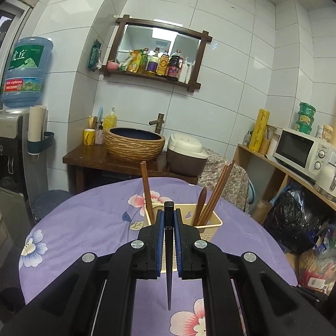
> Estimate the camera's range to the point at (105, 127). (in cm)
109 cm
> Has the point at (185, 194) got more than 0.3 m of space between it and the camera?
yes
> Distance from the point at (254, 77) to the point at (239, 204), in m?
1.12 m
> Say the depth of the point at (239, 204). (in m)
1.01 m
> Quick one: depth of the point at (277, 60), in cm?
100 cm
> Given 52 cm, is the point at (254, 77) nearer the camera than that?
no
